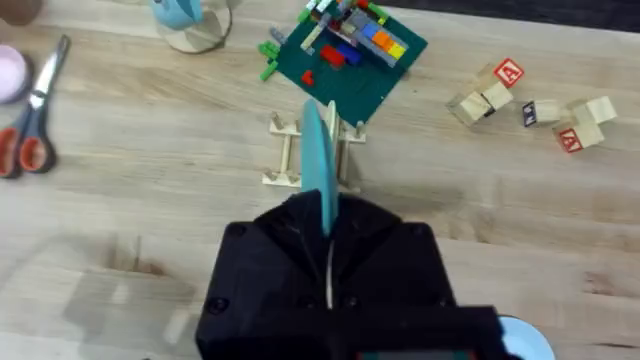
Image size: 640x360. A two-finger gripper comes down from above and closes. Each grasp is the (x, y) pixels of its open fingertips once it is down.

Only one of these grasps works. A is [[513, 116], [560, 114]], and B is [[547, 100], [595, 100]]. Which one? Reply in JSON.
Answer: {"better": "A", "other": "finger_hits_object"}

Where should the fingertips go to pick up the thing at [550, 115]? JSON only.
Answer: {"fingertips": [[537, 139], [538, 95]]}

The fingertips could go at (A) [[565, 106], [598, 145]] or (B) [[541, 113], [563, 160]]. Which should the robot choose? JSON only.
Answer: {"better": "A", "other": "slips"}

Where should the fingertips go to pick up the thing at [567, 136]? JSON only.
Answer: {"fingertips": [[568, 104], [591, 150]]}

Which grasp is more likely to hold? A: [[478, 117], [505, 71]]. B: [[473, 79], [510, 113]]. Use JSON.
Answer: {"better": "B", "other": "too_narrow"}

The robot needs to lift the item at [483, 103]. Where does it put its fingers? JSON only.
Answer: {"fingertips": [[472, 84], [504, 114]]}

